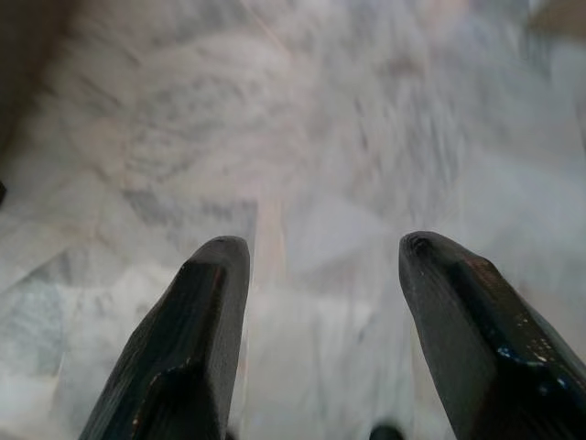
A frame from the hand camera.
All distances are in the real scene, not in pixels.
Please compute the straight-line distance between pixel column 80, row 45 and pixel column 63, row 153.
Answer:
approx. 275 millimeters
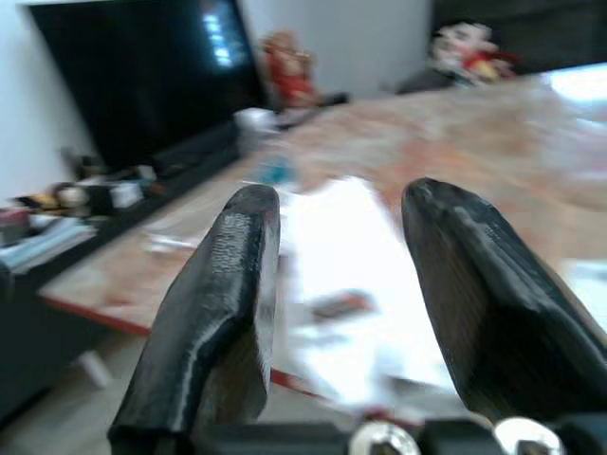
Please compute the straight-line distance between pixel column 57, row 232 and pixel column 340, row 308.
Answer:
approx. 1033 millimeters
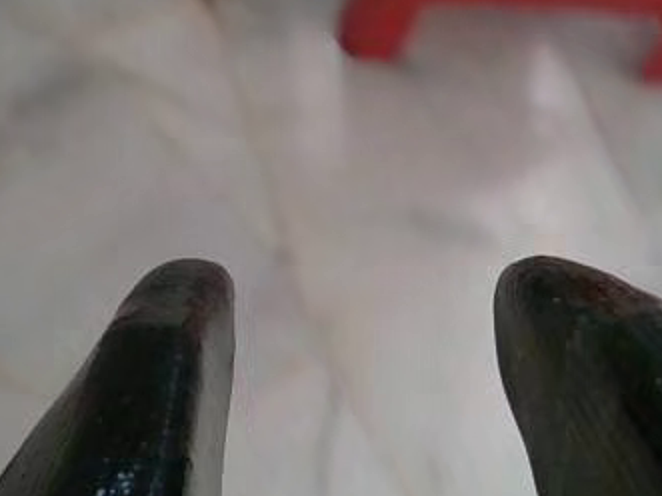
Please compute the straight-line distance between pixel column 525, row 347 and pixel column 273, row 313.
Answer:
approx. 682 millimeters
